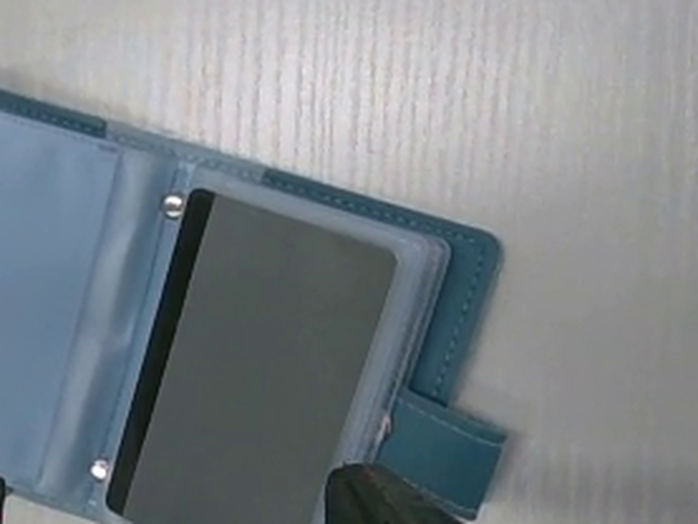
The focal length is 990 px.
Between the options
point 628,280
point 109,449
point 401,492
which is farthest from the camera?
point 109,449

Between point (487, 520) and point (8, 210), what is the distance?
0.14 m

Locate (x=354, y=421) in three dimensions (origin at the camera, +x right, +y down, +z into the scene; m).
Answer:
(0.001, 0.036, 0.224)

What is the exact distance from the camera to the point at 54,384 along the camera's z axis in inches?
9.64

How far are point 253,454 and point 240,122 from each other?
0.08 m

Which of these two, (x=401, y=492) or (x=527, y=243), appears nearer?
(x=401, y=492)

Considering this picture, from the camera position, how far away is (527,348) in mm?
230

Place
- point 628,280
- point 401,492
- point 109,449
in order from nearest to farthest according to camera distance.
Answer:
1. point 401,492
2. point 628,280
3. point 109,449

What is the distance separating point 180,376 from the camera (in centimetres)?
23.7

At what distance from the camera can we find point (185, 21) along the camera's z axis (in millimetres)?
247

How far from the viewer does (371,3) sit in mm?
237

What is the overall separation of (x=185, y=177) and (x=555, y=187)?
0.09 m

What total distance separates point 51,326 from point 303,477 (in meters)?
0.07

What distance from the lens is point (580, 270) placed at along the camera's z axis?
22.8 centimetres

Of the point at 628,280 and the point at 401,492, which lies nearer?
the point at 401,492

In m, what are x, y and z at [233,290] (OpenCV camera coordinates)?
(-0.027, 0.007, 0.232)

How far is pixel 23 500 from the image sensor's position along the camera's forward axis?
0.26m

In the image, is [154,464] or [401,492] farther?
[154,464]

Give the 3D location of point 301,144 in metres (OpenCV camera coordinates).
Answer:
(-0.012, -0.028, 0.241)

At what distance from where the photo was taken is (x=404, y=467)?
8.96 inches

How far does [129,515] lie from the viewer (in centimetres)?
24.1

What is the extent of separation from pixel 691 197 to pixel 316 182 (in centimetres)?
8.0
